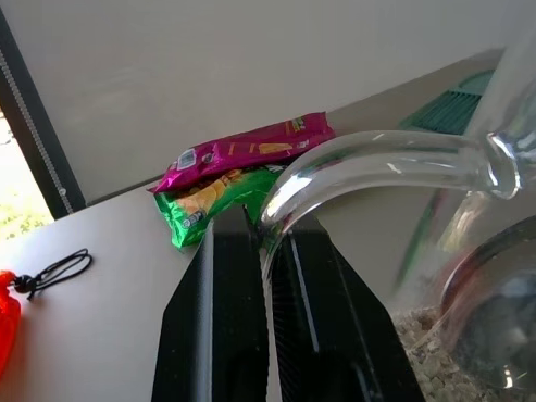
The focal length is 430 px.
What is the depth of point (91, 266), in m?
0.396
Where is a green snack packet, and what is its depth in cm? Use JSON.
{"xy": [188, 210], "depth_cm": 39.3}
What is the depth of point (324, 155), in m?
0.081
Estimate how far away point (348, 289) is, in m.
0.068
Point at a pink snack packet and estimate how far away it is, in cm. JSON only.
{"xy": [273, 143], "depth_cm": 45.2}
